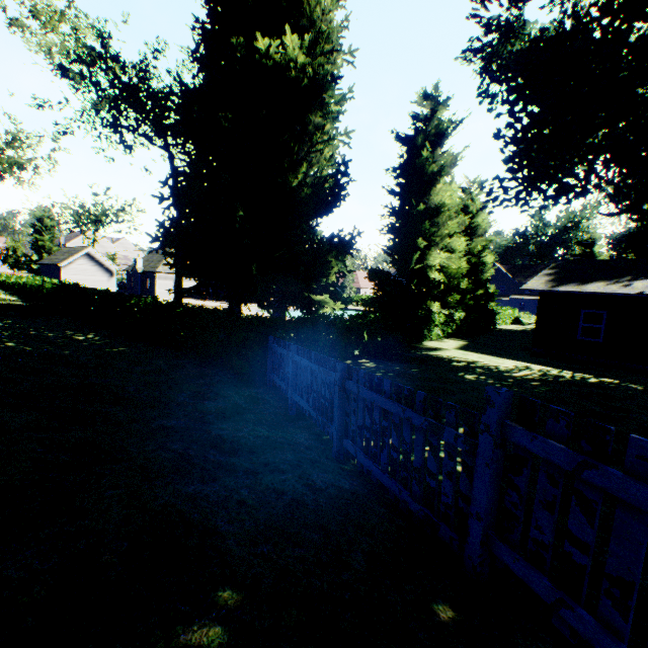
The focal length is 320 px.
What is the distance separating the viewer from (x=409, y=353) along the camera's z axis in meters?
15.6

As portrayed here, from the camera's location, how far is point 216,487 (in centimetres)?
315

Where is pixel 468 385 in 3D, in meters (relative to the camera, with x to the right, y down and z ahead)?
(4.80, 2.04, 10.78)

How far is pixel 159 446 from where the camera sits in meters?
4.33

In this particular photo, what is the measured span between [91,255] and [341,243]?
32.2 meters

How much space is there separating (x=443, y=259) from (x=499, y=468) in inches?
796

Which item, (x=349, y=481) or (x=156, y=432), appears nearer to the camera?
(x=349, y=481)

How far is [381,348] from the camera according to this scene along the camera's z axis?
15.2 meters

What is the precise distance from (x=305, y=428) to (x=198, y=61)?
22146 mm

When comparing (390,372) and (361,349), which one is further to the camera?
(361,349)

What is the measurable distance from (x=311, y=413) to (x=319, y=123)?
1752cm

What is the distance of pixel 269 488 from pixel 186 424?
3.64m

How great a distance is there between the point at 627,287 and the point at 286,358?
17552 millimetres

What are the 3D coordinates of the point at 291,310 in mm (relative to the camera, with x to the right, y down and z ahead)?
(-4085, -1697, 40219)

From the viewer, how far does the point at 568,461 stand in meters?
1.78

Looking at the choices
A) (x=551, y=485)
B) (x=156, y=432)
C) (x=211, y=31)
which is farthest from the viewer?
(x=211, y=31)

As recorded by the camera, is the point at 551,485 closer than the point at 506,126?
Yes

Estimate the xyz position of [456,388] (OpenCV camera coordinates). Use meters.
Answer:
(4.21, 2.05, 10.33)

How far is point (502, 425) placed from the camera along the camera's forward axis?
85.1 inches

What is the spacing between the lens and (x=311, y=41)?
1920 centimetres

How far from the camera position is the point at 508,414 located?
7.17 feet

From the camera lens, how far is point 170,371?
33.0 feet

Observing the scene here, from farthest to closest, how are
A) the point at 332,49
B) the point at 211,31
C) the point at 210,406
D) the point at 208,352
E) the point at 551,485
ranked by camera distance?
the point at 211,31 → the point at 332,49 → the point at 208,352 → the point at 210,406 → the point at 551,485
